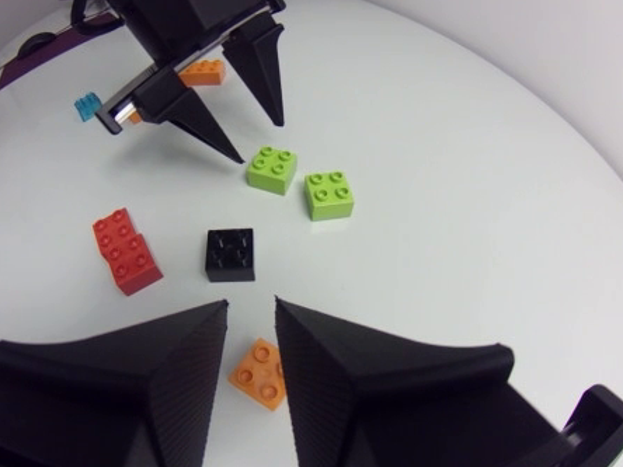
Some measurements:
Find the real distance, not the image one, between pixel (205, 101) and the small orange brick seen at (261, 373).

About 0.298 meters apart.

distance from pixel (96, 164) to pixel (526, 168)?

I get 0.477 meters.

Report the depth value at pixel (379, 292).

Looks like 0.217 meters.

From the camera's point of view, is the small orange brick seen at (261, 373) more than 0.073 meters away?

Yes

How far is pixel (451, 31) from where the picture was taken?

Roughly 0.525 meters.

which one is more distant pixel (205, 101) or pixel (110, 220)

Pixel (205, 101) is the farther one.

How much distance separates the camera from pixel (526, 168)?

I'd say 0.310 meters.

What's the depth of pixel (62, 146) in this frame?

I'd estimate 0.280 meters.

